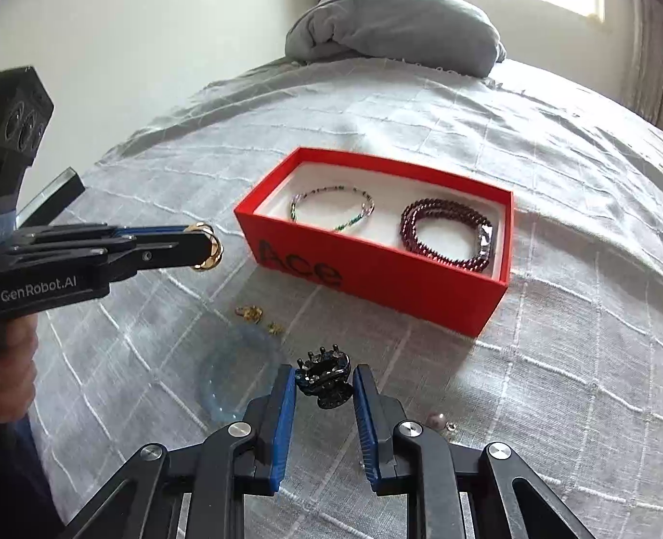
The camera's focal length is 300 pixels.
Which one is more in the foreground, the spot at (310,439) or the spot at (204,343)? spot at (310,439)
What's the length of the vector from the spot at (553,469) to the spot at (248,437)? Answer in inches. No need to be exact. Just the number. 7
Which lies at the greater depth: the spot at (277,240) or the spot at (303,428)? spot at (277,240)
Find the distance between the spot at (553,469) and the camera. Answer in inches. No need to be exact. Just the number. 4
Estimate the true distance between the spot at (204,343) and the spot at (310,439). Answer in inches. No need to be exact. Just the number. 4
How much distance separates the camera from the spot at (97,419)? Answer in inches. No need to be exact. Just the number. 6
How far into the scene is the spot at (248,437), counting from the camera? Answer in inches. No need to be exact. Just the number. 3
